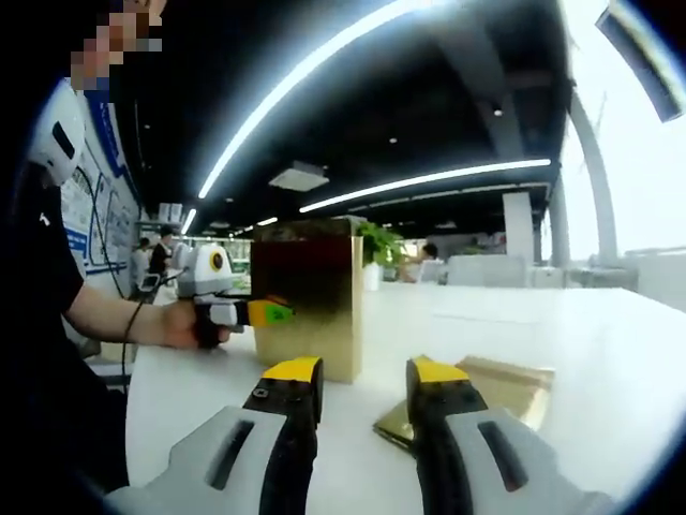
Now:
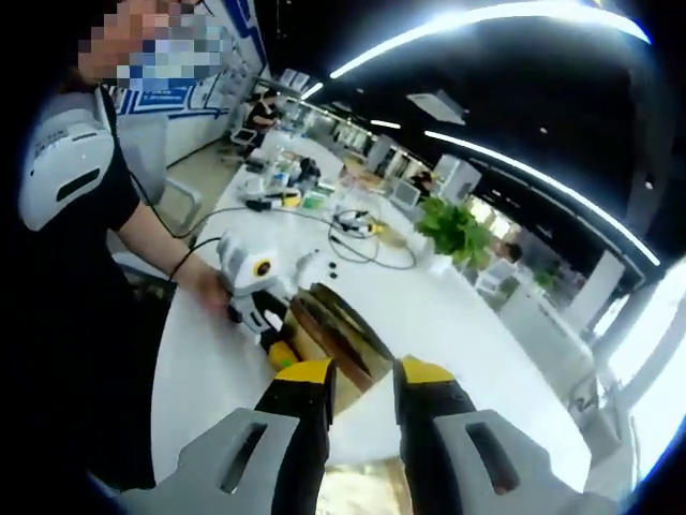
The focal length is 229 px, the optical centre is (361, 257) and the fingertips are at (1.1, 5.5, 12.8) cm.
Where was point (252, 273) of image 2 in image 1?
[208, 264]
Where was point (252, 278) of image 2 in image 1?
[210, 271]
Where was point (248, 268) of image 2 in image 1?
[203, 258]
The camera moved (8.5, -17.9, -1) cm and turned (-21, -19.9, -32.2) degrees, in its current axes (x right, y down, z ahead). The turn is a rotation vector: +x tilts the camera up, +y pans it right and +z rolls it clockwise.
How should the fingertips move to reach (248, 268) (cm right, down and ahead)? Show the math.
In image 1: (203, 258)
Lens distortion: too large to triangulate
Depth by eye ≈ 26.2 cm
Right of the camera ≈ -14.3 cm
Down from the camera ≈ 1.5 cm
From the fingertips = (right, down, depth) − fingertips = (-14.3, 1.5, 26.2) − (1.1, 5.5, 12.8) = (-15.4, -4.0, 13.4) cm
Would the fingertips close on that exact spot? no
